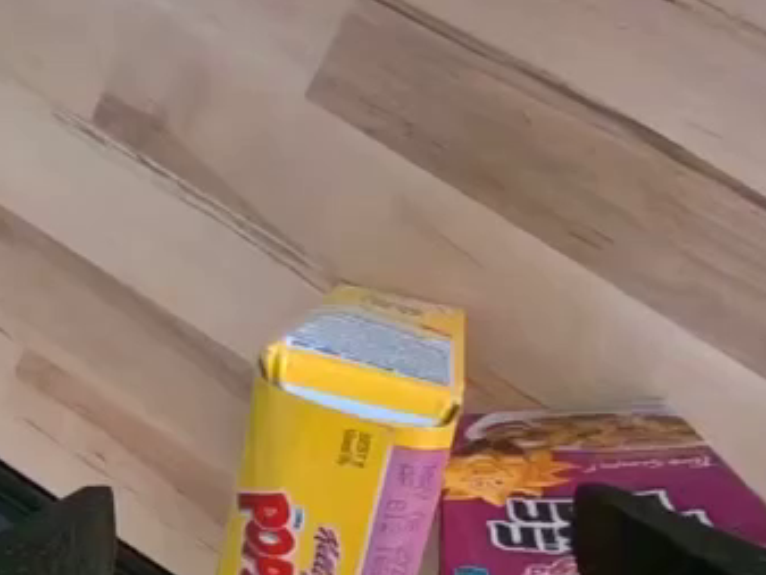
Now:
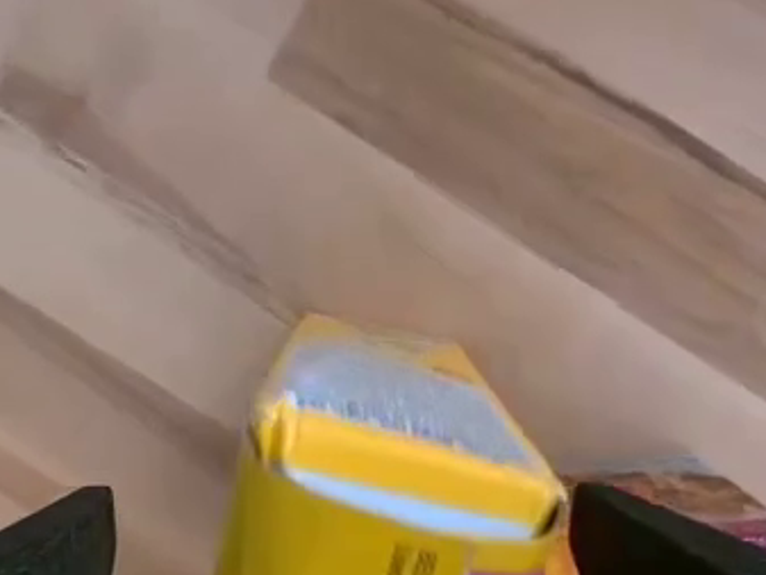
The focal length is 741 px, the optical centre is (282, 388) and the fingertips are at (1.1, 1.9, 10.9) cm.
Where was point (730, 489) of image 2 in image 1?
[681, 426]
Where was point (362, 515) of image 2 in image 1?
[325, 411]
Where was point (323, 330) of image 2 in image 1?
[346, 296]
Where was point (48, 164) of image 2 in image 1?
[136, 171]
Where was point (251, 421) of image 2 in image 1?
[260, 355]
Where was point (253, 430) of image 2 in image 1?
[261, 361]
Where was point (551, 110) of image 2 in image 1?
[540, 116]
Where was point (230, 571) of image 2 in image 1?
[248, 449]
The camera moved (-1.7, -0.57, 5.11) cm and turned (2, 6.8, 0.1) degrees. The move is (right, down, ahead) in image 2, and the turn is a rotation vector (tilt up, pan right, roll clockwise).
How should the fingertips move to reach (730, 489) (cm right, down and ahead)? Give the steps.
Same point in image 1: (681, 426)
Lens distortion: small
Corrected for the turn = (681, 426) rotated by (-2, -6.8, -0.1) degrees = (575, 449)
Disparity in x = 575 - 730 = -155 px
Pixels from centre = 575 - 282 = 293 px
Depth = (focal length · move right - pixels from centre · move ahead) / disparity = (741 · (-1.7) - 293 · 5.11) / (-155) = (-1259.7 - 1497.23) / (-155) = -2756.93 / (-155) = 17.8 cm
Right of the camera ≈ 10.9 cm
Down from the camera ≈ 2.5 cm
From the fingertips = (right, down, depth) - fingertips = (10.9, 2.5, 17.8) - (1.1, 1.9, 10.9) = (9.8, 0.6, 6.9) cm
Between the fingers? no
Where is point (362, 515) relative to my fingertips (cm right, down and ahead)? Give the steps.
Same point in image 1: (325, 411)
Lens distortion: small
Corrected for the turn = (325, 411) rotated by (-2, -6.8, -0.1) degrees = (237, 437)
Disparity in x = 237 - 362 = -125 px
Pixels from centre = 237 - 282 = -45 px
Depth = (focal length · move right - pixels from centre · move ahead) / disparity = (741 · (-1.7) - (-45) · 5.11) / (-125) = (-1259.7 - (-229.95)) / (-125) = -1029.75 / (-125) = 8.2 cm
Right of the camera = (x - centre x) · depth / focal length = (362 - 282) · 8.2 / 741 = 0.9 cm
Down from the camera = (y - centre y) · depth / focal length = (515 - 388) · 8.2 / 741 = 1.4 cm
From the fingertips = (right, down, depth) - fingertips = (0.9, 1.4, 8.2) - (1.1, 1.9, 10.9) = (-0.2, -0.5, -2.7) cm
Between the fingers? maybe
